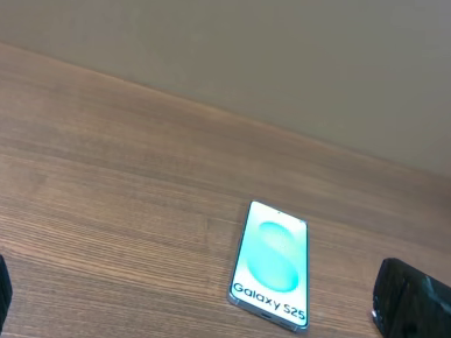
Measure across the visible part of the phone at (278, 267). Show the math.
True size ≈ 7.1 cm
Opposite edges: (236, 257), (306, 274)
Apparent size = √((306 − 236)² + (274 − 257)²) = 72 px
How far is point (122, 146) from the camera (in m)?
0.45
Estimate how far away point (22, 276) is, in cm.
26.7
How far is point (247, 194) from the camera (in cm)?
45.0
